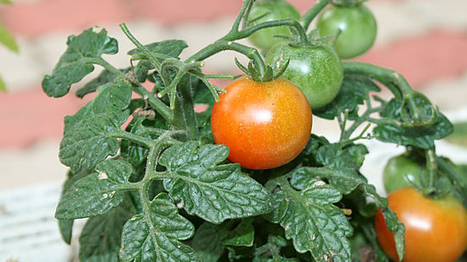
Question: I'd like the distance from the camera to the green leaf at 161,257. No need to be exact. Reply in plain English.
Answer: Estimated at 13 inches.

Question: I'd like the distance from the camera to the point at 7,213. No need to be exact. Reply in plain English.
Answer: Estimated at 20 inches.

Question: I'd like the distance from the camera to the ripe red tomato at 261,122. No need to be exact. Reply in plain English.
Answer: Estimated at 14 inches.

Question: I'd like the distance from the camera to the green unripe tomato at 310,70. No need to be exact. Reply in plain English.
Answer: Estimated at 14 inches.

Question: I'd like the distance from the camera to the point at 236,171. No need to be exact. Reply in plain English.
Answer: Estimated at 14 inches.

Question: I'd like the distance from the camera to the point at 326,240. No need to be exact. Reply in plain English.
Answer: Estimated at 14 inches.

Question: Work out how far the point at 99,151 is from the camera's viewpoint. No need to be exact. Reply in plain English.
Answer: 14 inches or so.

